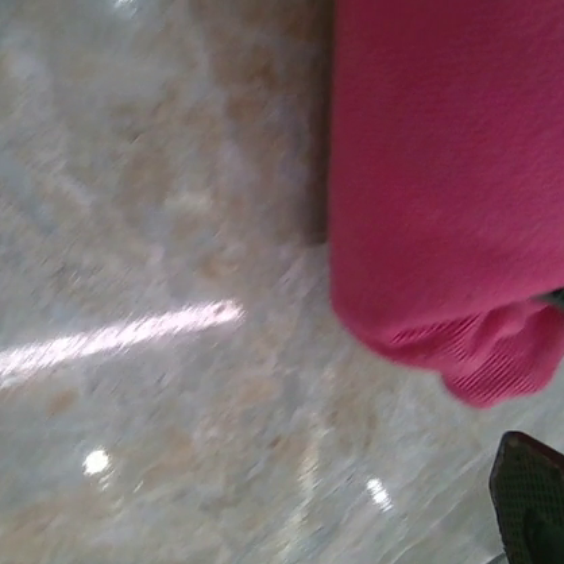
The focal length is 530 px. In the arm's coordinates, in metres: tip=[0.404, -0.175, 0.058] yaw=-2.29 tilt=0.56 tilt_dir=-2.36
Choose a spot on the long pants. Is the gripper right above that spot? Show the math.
Long pants: at (475, 157)
Spot straight below the gripper: (132, 334)
Offset right in the picture ~ 0.054 m
Offset up in the picture ~ 0.048 m
Picture right, in the arm's axes = (cos(yaw), sin(yaw)) = (cos(-2.29), sin(-2.29)) = (-0.659, -0.752)
Picture up, in the arm's axes = (-sin(yaw), cos(yaw)) = (0.752, -0.659)
Move = offset right * picture right + offset up * picture up = 0.054 * (-0.659, -0.752) + 0.048 * (0.752, -0.659) = (0.001, -0.072) m
New position = tip + move = (0.404, -0.175) + (0.001, -0.072) = (0.405, -0.247) m
Length of the move = sqrt(0.001**2 + (-0.072)**2) = 0.072 m
Lined up (within 0.02 m)? 0.072 >= 0.02, so no
